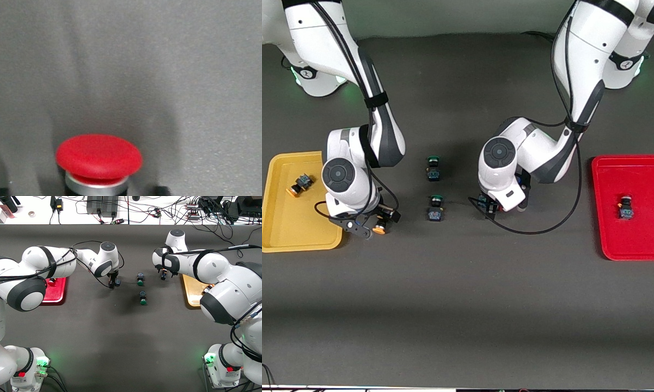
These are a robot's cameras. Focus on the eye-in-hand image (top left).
Input: How far away from the viewer does the spot at pixel (204,76) sit (inches)?
Output: 6.0
Input: Kindly provide the distance between the spot at pixel (136,42) and the spot at pixel (204,76). Measure in inches.
Output: 1.5
Input: The spot at pixel (174,72) — depth (inches)?
Output: 5.9
Input: How far away does the spot at pixel (136,42) sit from the point where this was shot (inches)?
Output: 5.8
Input: How far away from the viewer does the spot at pixel (86,90) sit (inches)?
Output: 5.9
Input: The spot at pixel (140,85) and the spot at pixel (86,90): distance (inches)?
Output: 1.1
